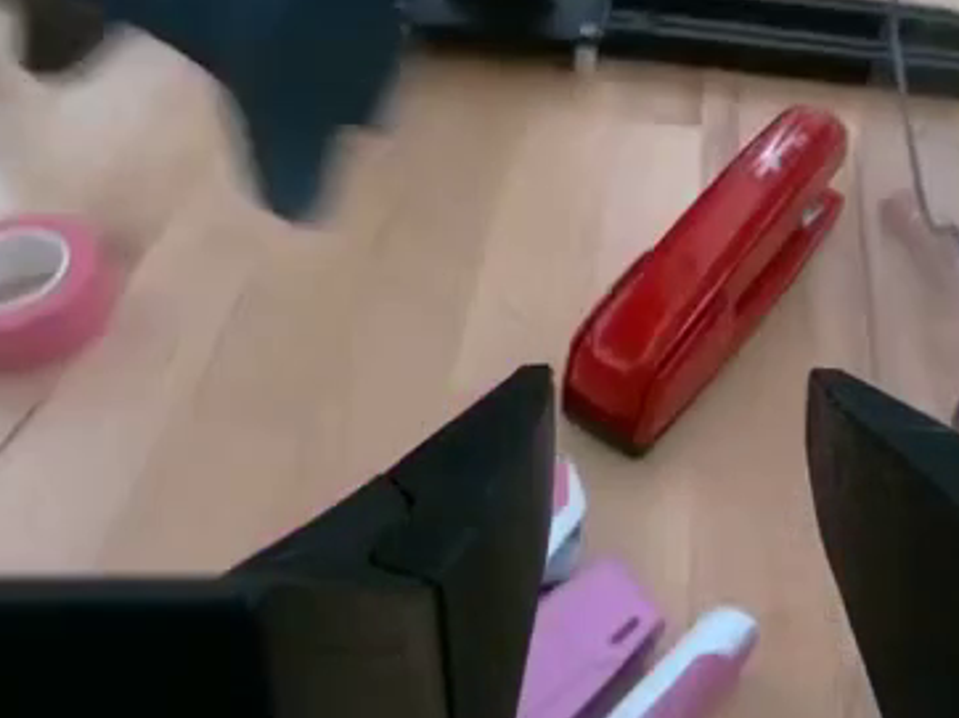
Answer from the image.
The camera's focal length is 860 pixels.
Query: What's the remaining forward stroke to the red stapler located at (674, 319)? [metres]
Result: 0.176m
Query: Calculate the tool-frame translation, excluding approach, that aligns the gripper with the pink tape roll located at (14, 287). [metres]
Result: 0.248m to the left and 0.075m down
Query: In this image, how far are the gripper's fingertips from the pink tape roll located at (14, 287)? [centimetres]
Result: 33.9cm
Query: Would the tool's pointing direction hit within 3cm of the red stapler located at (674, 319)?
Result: no
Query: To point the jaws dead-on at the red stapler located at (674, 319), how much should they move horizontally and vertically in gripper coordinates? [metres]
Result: 0.012m to the right and 0.068m down
